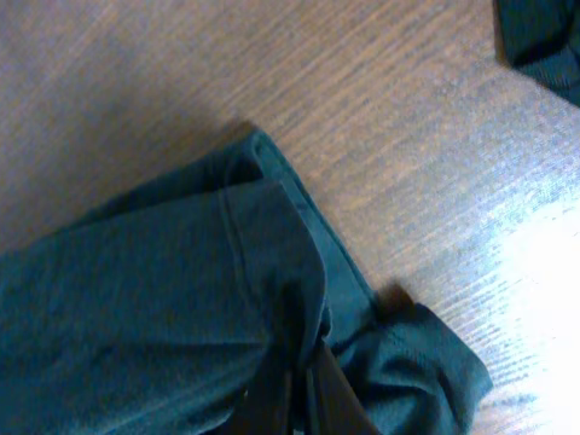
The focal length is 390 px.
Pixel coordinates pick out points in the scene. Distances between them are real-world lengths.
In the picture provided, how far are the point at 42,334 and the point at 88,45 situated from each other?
0.492 ft

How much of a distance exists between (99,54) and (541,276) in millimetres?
240

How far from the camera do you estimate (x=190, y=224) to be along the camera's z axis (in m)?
0.194

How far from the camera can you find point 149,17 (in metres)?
0.186

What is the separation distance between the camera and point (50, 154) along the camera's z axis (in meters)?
0.209

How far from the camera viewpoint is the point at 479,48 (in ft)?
0.548

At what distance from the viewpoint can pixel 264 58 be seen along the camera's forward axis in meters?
0.182

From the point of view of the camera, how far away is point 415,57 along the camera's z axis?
17.2cm

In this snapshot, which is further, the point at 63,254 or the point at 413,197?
the point at 63,254

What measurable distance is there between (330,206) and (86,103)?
134 millimetres

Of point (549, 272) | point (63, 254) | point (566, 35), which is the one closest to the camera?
point (566, 35)

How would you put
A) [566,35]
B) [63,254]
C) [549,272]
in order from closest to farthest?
[566,35] → [549,272] → [63,254]

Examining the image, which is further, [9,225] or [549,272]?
[9,225]

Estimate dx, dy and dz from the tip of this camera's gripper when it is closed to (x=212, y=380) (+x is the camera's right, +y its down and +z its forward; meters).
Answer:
(-0.039, 0.043, 0.093)

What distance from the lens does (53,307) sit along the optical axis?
20.6 cm

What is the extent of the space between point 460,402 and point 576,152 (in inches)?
5.10

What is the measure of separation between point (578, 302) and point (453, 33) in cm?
13.9

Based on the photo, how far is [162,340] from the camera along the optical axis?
0.634ft

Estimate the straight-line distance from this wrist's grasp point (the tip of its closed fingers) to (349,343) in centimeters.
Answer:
10.9

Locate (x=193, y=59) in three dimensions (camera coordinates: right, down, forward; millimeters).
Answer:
(-46, -75, 187)

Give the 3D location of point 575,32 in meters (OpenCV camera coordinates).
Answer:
(0.115, -0.075, 0.154)

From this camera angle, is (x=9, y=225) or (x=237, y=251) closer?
(x=237, y=251)

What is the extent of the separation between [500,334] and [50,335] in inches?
9.09

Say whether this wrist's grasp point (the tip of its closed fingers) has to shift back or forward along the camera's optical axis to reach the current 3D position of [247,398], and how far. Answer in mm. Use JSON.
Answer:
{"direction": "back", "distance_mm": 31}

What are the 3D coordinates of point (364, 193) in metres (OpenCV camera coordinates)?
(0.036, -0.011, 0.188)

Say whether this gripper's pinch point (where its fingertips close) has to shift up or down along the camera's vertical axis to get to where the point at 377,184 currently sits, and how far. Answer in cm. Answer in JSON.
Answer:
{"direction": "up", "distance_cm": 5.0}

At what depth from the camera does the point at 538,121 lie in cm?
16.9
